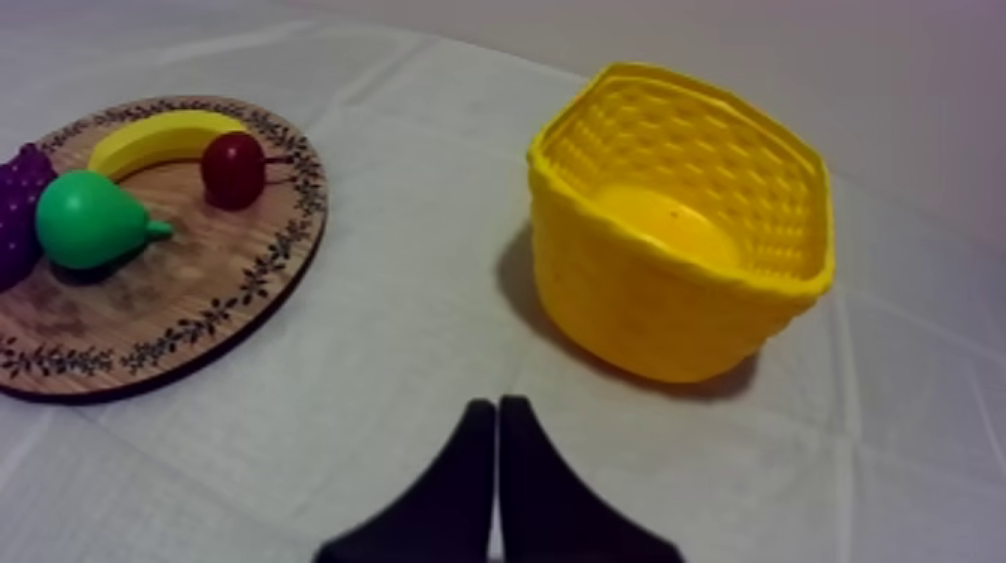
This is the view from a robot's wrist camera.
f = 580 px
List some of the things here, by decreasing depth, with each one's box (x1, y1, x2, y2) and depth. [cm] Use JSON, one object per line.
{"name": "yellow basket", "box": [528, 63, 834, 382], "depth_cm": 45.0}
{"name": "yellow toy banana", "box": [87, 109, 247, 181], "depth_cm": 37.0}
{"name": "red toy cherry", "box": [201, 132, 281, 211], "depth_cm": 34.4}
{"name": "round wooden board", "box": [0, 96, 326, 403], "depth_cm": 30.1}
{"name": "green toy pear", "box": [36, 171, 172, 270], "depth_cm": 26.5}

